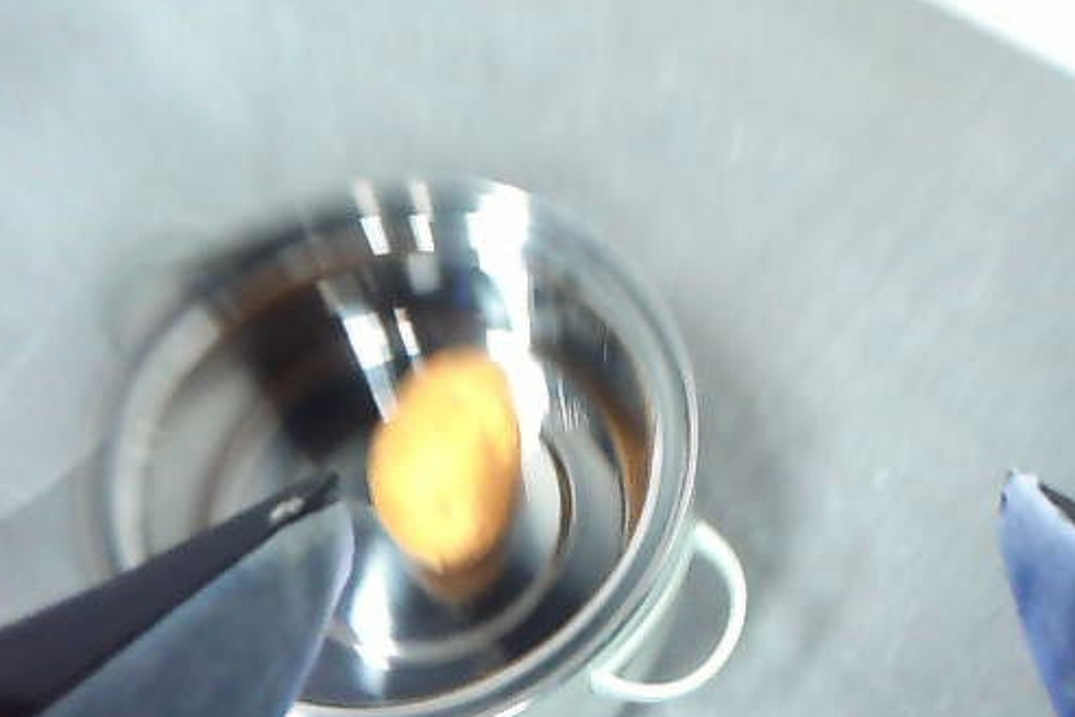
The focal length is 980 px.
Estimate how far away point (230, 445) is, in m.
0.454
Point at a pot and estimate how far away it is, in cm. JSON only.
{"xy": [668, 439], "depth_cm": 39.3}
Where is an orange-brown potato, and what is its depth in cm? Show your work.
Pixel: (443, 458)
Opposite edges: (369, 447), (525, 496)
Span in the image = √((525 - 369)² + (496 - 447)²) = 164 px
Actual span ≈ 7.2 cm
Depth = focal length · actual span / span in the image = 980 · 7.2 / 164 = 43.0 cm
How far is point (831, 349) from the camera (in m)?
0.581
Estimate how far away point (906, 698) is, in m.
0.477
